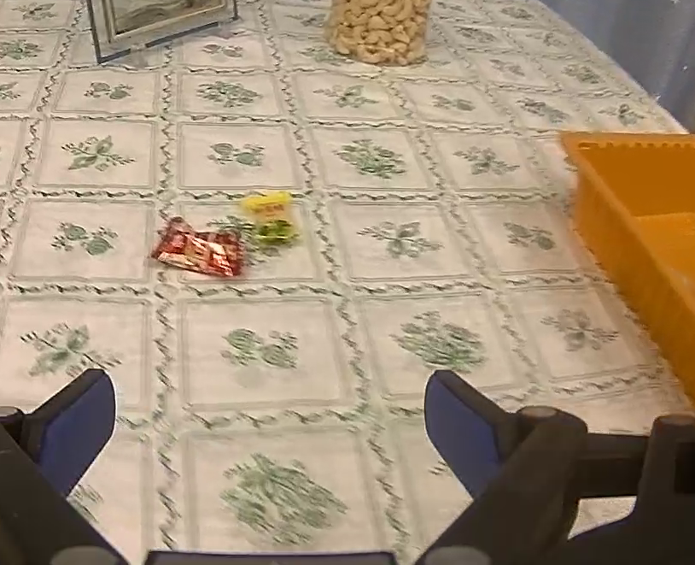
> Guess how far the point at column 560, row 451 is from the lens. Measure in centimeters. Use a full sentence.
The point at column 560, row 451 has a depth from the camera of 8.9 cm.
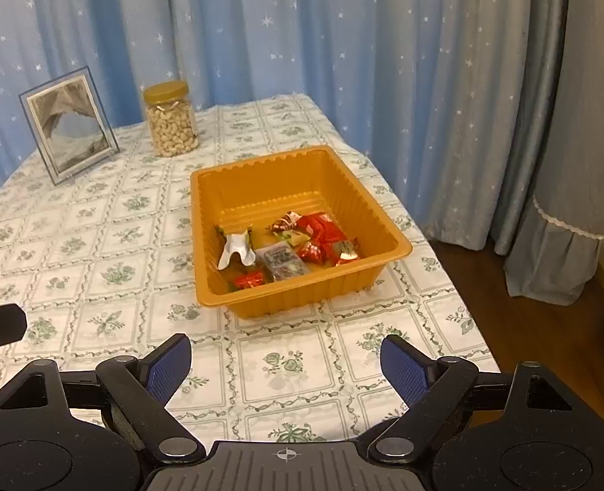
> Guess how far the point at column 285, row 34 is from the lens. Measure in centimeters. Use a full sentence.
The point at column 285, row 34 has a depth from the camera of 85.8 cm.
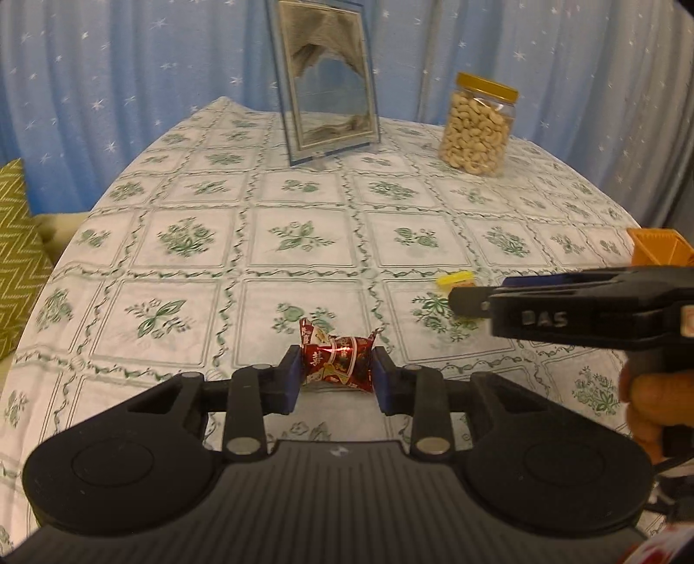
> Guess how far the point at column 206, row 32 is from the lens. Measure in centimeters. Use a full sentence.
The point at column 206, row 32 has a depth from the camera of 47.1 cm.
